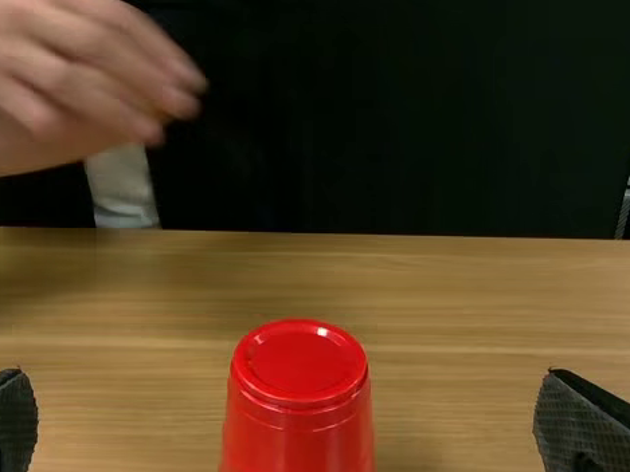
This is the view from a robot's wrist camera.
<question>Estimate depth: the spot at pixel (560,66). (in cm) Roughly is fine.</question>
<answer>84</answer>
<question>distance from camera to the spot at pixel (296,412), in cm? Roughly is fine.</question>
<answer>22</answer>
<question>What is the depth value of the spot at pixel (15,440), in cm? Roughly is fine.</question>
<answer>9</answer>
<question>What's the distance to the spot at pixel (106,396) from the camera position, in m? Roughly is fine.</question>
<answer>0.37</answer>
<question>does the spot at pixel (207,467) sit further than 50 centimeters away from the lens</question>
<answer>No</answer>
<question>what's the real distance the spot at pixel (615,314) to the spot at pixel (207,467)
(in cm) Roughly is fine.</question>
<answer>39</answer>
